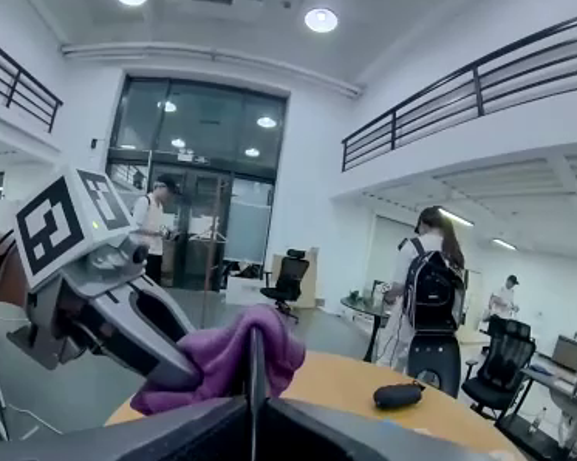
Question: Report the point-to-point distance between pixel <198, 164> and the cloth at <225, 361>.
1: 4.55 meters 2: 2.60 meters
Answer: 1

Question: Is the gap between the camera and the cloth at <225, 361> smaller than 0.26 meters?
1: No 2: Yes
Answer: 2

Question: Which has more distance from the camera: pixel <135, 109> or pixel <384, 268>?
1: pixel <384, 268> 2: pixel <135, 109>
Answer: 1

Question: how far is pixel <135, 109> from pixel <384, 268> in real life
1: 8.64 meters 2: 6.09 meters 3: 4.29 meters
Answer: 2

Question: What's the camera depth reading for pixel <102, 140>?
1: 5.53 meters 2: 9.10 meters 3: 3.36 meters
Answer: 3

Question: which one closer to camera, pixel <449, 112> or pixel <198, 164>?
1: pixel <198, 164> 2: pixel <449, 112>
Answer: 2

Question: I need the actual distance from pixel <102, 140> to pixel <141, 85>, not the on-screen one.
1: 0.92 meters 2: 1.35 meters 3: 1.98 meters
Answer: 2

